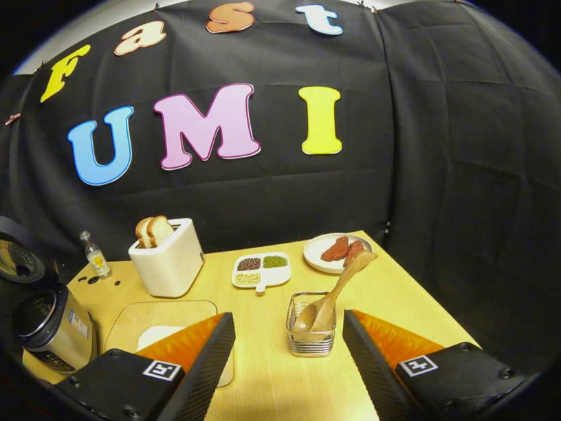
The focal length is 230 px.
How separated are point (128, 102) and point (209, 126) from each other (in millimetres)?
356

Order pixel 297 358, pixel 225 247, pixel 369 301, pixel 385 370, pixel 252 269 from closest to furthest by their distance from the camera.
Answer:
pixel 385 370 < pixel 297 358 < pixel 369 301 < pixel 252 269 < pixel 225 247

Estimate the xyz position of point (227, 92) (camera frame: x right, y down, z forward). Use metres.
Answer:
(-0.189, -0.474, 0.659)

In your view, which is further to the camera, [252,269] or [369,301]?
[252,269]

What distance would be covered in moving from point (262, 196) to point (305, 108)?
1.357 ft

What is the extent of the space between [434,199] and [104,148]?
51.37 inches

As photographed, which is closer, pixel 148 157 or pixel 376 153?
pixel 148 157

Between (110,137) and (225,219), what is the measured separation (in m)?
0.588

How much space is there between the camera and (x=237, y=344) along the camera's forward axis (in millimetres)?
339

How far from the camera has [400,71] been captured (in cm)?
71.4

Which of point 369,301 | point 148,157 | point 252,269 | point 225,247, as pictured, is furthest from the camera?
point 225,247

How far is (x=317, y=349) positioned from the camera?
28.7cm

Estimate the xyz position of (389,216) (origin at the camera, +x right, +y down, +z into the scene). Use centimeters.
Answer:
(53.0, 2.8, 97.9)

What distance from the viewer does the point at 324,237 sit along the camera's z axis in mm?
711

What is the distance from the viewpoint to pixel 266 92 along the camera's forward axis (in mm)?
694

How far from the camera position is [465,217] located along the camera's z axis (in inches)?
24.05

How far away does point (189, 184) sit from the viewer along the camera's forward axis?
718mm

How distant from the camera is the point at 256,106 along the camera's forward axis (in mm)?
702

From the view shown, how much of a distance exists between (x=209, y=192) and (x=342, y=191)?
0.520 metres

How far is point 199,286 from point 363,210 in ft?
2.432

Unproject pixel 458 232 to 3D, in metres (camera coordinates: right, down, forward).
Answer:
(0.687, 0.089, 0.639)

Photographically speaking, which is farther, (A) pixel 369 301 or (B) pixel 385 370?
(A) pixel 369 301

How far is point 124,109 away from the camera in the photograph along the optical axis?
57.1cm
